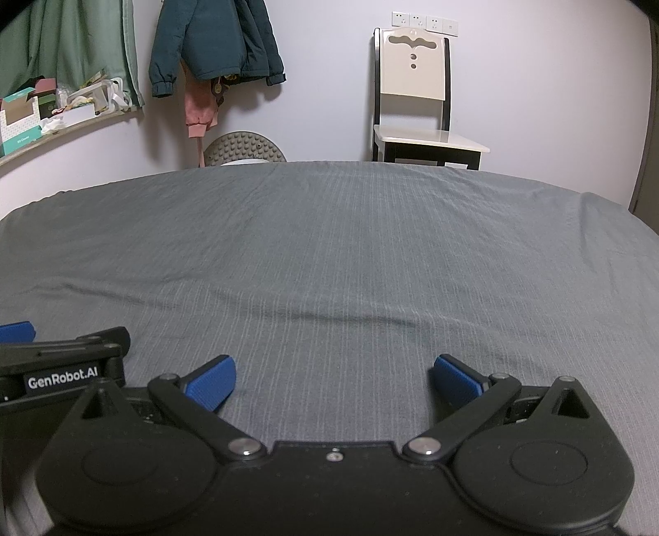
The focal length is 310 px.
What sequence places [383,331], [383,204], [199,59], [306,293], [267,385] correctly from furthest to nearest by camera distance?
[199,59] > [383,204] > [306,293] > [383,331] > [267,385]

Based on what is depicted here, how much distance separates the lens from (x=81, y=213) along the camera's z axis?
12.36 inches

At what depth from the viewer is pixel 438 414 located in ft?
0.393

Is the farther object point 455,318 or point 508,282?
point 508,282

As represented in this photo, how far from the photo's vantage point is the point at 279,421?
11.9 cm

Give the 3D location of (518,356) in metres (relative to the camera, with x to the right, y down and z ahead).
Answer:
(0.101, 0.039, 0.144)

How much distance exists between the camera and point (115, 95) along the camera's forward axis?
0.736 metres

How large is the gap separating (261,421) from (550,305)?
0.199 m

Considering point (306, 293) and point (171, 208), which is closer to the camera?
point (306, 293)

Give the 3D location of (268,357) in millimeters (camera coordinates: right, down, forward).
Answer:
(-33, 36, 147)

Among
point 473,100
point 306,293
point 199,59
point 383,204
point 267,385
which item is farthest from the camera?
point 473,100

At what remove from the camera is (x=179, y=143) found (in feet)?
4.164

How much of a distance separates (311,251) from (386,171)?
0.226m

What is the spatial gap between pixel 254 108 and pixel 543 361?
1532 millimetres

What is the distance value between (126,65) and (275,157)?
0.883 m

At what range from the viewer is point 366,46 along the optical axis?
1085 millimetres

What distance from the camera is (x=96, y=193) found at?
1.232 ft

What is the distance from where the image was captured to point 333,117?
4.306ft

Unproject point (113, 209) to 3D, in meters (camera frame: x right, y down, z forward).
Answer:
(-0.290, -0.099, 0.313)

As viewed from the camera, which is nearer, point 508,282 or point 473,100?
point 508,282

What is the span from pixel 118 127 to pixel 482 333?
128.9 cm

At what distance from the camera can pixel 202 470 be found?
48 millimetres

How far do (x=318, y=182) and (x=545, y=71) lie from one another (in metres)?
1.691
